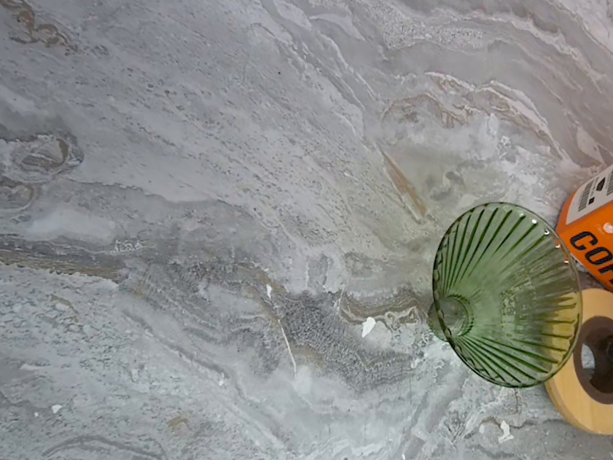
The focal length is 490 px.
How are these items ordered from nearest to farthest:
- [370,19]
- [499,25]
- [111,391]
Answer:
1. [111,391]
2. [370,19]
3. [499,25]

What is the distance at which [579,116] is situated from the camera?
1.306ft

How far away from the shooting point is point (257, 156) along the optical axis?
326 mm

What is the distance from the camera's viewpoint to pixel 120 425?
10.58 inches

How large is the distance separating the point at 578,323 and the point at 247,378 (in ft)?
0.621

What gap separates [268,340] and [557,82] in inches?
12.40

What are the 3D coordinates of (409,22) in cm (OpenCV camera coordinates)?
(7.9, -14.3, 38.1)

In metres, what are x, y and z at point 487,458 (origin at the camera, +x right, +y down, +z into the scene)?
(0.117, 0.142, 0.295)

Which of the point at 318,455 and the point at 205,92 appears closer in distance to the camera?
the point at 318,455

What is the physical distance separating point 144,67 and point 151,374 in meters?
0.162

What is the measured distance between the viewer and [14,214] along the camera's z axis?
29.1 centimetres

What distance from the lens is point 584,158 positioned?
38.6cm

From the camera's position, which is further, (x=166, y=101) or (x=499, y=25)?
(x=499, y=25)

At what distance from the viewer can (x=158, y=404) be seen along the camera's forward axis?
0.274m

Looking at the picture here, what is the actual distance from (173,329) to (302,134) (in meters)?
0.135

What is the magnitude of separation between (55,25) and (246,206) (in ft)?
0.416

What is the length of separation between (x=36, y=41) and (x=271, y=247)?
150mm

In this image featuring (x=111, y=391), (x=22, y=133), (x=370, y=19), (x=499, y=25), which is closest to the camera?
(x=111, y=391)

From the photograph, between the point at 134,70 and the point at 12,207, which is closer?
the point at 12,207

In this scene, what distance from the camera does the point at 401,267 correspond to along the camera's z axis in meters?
0.323

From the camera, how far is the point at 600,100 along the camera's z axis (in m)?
0.409

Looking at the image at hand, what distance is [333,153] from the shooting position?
0.337m

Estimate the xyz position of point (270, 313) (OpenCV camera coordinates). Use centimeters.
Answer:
(-1.9, 4.6, 29.9)
